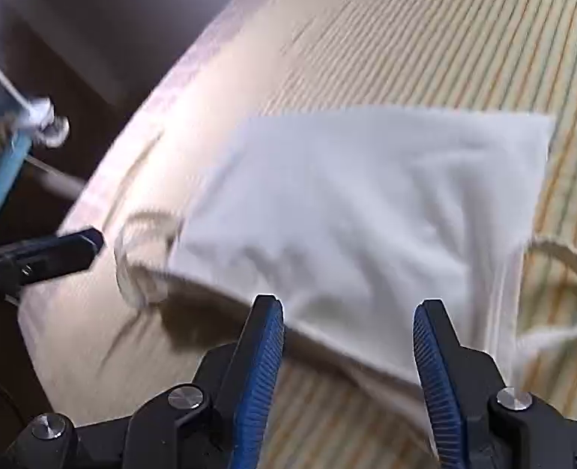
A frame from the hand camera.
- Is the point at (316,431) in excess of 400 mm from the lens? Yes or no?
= no
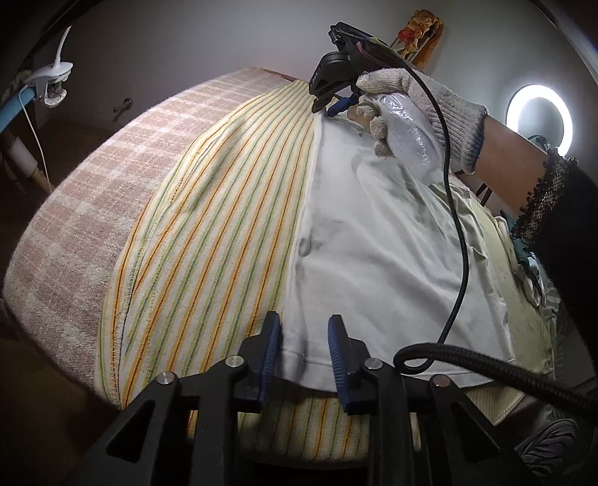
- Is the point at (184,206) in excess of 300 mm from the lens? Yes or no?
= no
